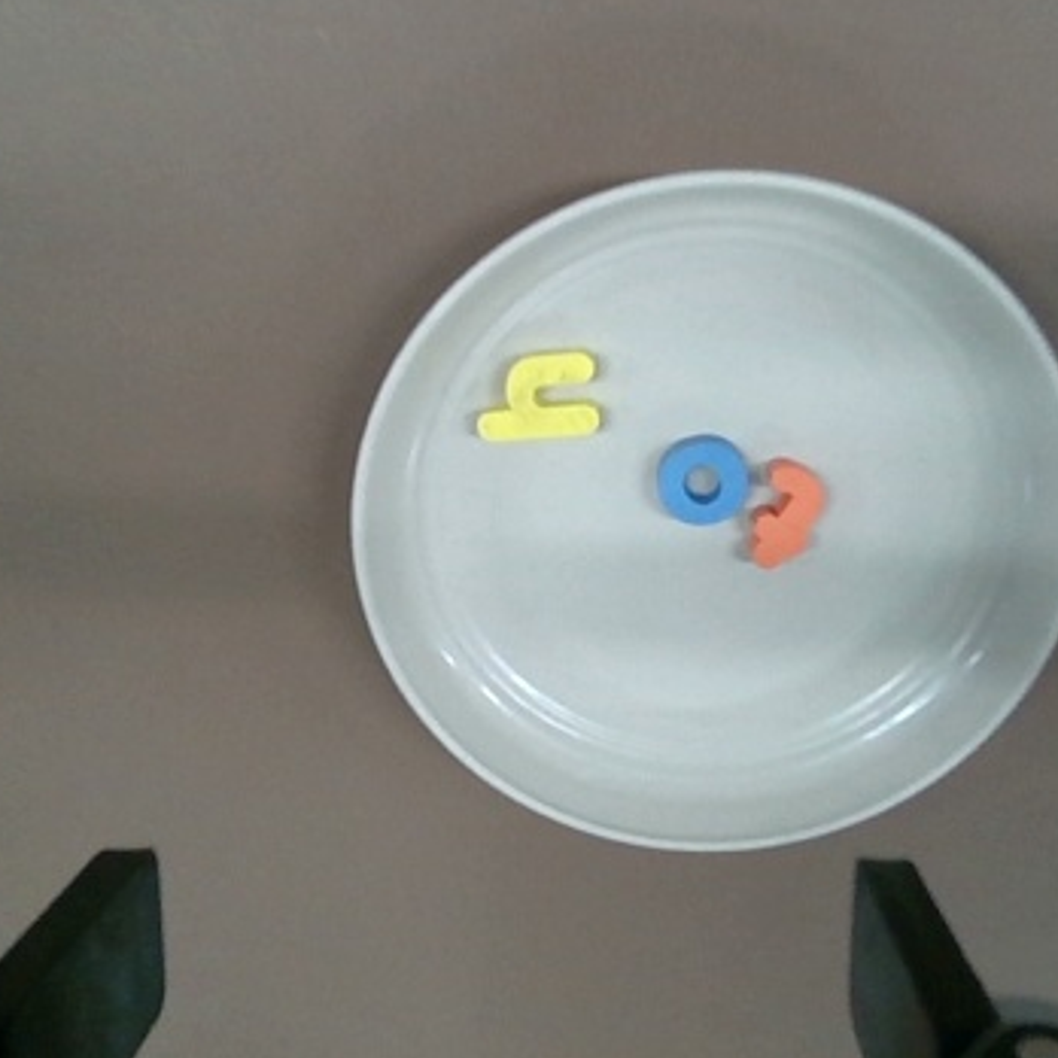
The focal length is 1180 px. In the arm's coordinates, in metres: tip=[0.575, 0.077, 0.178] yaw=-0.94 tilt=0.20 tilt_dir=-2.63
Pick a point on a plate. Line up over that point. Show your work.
Plate: at (652, 685)
Going straight down, the gripper lands at: (564, 474)
Offset right in the picture ≈ 0.025 m
Offset up in the picture ≈ -0.068 m
Picture right, in the arm's axes = (cos(yaw), sin(yaw)) = (cos(-0.94), sin(-0.94)) = (0.590, -0.808)
Picture up, in the arm's axes = (-sin(yaw), cos(yaw)) = (0.808, 0.590)
Move = offset right * picture right + offset up * picture up = 0.025 * (0.590, -0.808) + (-0.068) * (0.808, 0.590) = (-0.040, -0.060) m
Target = tip + move = (0.575, 0.077) + (-0.040, -0.060) = (0.535, 0.017) m
Distance to move = sqrt((-0.040)^2 + (-0.060)^2) = 0.072 m
Lined up already (within 0.02 m)? 0.072 >= 0.02, so no
